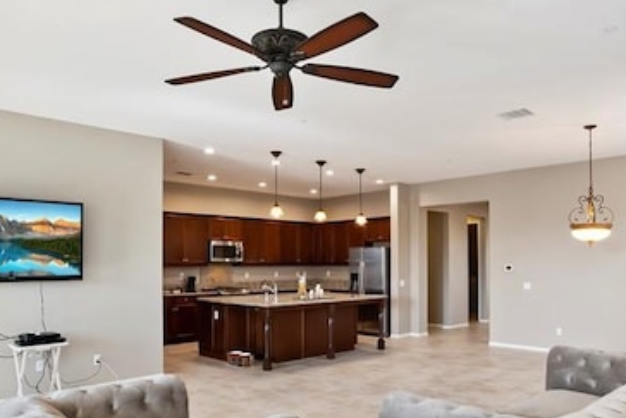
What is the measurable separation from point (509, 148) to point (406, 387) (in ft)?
11.3

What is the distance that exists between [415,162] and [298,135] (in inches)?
97.5

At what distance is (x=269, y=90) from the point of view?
467 centimetres

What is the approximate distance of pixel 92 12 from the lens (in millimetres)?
3274

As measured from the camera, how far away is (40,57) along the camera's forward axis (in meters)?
3.92

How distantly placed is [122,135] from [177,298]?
402 centimetres

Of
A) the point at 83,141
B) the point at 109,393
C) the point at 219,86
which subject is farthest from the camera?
the point at 83,141

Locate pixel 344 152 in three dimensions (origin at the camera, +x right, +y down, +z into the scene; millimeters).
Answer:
(431, -751, 7318)

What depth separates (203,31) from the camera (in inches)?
103

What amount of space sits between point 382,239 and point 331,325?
3.47 meters

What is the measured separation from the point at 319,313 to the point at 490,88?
4279mm

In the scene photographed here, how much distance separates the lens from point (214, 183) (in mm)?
10171

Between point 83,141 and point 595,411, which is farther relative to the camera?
point 83,141

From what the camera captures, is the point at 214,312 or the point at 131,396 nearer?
the point at 131,396

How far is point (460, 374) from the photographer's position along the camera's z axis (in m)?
6.49

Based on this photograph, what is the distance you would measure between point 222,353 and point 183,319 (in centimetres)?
196

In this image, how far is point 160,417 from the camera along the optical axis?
8.84 ft

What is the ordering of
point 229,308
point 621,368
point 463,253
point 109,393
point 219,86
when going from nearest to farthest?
point 109,393, point 621,368, point 219,86, point 229,308, point 463,253

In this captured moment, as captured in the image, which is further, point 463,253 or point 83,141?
point 463,253

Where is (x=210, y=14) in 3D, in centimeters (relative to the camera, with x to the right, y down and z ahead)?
(-61, -115, 329)

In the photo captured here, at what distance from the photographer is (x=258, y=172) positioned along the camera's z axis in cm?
893

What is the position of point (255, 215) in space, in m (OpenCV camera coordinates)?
(-1.22, 0.17, 11.19)

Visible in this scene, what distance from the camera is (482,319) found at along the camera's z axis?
12.4 meters
